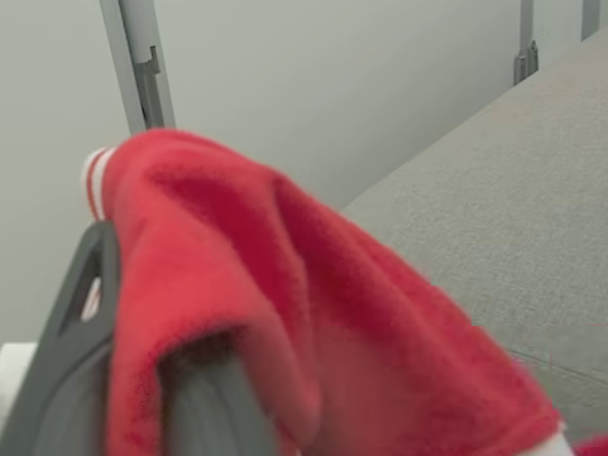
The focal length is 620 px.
Could you estimate how far the point at column 424, row 28 is from the camera?
122 centimetres
Which of the point at column 403, row 219 and the point at column 508, row 20 is the camera farther from?
The point at column 508, row 20
Does the point at column 479, row 255 lie farther from the camera than the point at column 34, row 67?
No
How far does the camera sit from the point at column 360, row 163?
115 centimetres
Where along the depth axis is the point at column 267, row 152, counting from the camera?
92 centimetres
Report the point-to-point distance between the point at column 267, row 152 and the point at column 360, row 163.
27 centimetres
